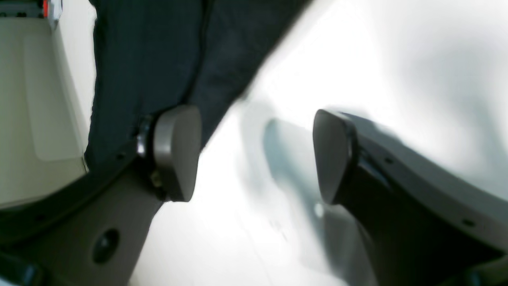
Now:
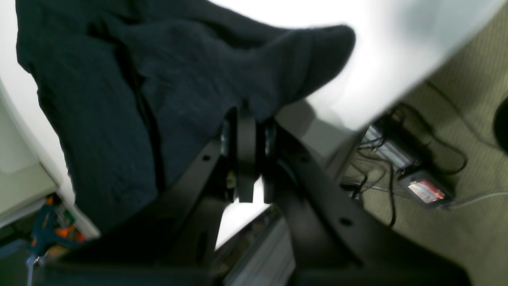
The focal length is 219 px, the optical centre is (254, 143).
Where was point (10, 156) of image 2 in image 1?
[62, 145]
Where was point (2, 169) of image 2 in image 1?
[51, 155]
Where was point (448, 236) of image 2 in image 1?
out of view
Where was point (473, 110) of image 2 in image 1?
out of view
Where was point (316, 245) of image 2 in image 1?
on the gripper
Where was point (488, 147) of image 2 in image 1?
out of view
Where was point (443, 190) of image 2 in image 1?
out of view
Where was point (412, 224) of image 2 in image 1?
out of view
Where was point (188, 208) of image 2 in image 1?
on the gripper
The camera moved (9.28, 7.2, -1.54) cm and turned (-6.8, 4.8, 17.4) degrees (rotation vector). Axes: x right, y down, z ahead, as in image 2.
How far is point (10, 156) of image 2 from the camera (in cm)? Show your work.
In image 1: (62, 145)
Lens distortion: too large to triangulate
Estimated depth ≈ 60.4 cm
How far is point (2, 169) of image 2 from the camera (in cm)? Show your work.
In image 1: (51, 155)
Lens distortion: too large to triangulate
Estimated depth ≈ 58.2 cm
